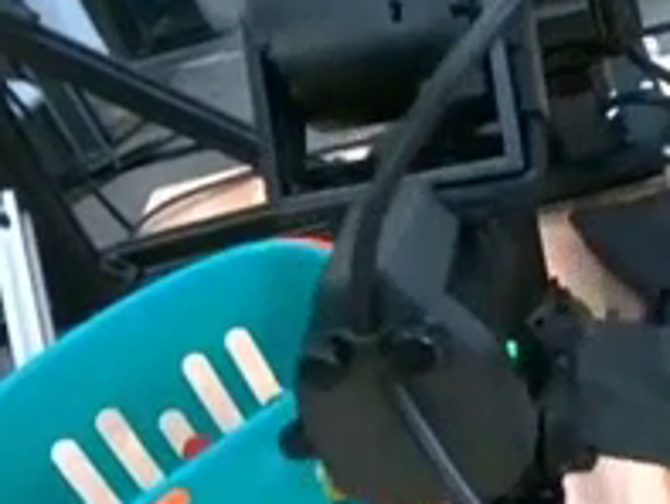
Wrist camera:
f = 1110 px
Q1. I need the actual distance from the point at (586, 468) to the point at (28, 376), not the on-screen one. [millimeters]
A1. 327

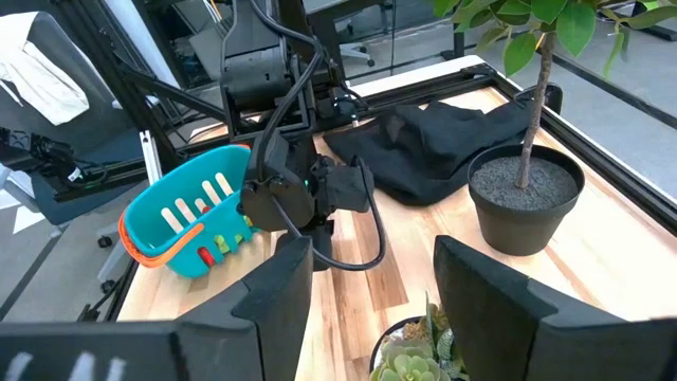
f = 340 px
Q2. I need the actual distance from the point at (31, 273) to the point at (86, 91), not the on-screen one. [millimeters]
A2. 1174

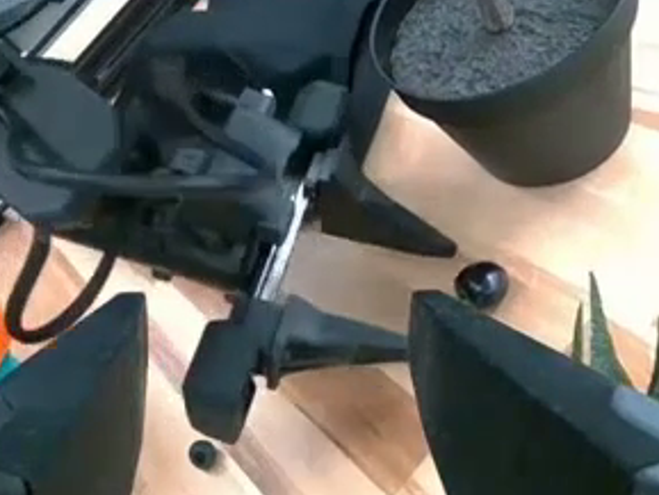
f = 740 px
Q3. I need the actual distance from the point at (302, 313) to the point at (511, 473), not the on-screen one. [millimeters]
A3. 244

